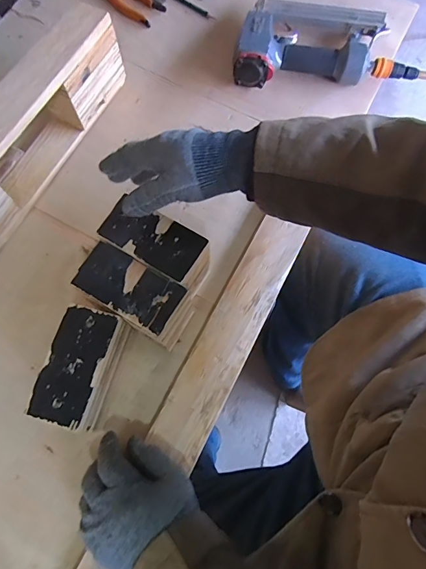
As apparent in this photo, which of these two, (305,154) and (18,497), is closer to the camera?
(305,154)

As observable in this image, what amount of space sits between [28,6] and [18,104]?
0.352 metres

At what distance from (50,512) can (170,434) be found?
0.155 metres

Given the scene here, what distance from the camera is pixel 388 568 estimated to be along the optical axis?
0.240 meters

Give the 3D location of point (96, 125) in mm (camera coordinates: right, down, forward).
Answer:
(-170, -233, 553)

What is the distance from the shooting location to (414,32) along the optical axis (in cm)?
132.5

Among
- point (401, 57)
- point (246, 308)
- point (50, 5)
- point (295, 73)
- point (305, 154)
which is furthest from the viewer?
point (401, 57)

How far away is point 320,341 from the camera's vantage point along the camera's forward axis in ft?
1.810

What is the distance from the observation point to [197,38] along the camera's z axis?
628mm

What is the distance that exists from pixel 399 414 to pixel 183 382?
0.226 m

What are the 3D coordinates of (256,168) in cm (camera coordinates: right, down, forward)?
(4.0, -10.8, 35.5)

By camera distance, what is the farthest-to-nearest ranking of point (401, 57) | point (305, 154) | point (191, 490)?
point (401, 57) > point (191, 490) > point (305, 154)

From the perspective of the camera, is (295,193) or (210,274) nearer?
(295,193)

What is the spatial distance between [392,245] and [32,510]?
466 millimetres

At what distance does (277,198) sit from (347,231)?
7.4 centimetres

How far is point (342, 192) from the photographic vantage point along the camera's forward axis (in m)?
0.337

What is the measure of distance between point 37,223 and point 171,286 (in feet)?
0.835

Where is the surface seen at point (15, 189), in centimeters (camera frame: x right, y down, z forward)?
(-27.6, -13.2, 52.8)

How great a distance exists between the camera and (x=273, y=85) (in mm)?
592

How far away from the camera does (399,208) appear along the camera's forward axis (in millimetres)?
326

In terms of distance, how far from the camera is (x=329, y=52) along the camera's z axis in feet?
1.897

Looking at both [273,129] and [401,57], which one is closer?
[273,129]

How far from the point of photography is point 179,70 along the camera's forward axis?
0.610m
